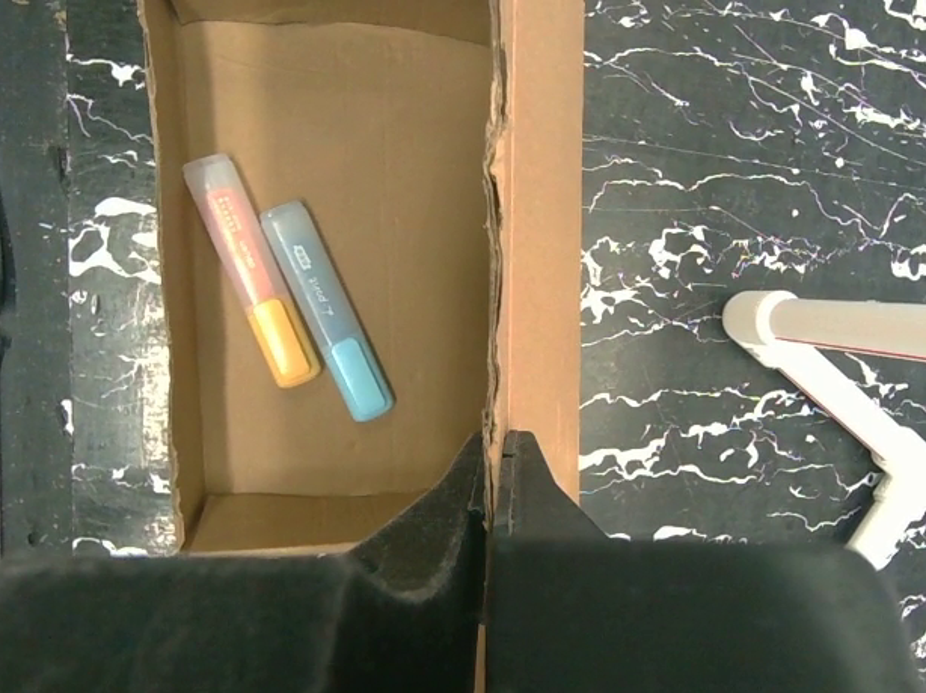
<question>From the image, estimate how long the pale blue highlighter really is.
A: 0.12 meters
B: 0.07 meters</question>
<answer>A</answer>
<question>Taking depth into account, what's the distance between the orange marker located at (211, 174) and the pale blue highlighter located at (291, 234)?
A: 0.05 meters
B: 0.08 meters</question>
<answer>A</answer>
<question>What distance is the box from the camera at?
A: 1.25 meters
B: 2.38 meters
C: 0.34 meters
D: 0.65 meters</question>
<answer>C</answer>
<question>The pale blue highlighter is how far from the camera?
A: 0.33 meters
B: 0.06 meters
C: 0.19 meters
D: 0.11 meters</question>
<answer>A</answer>
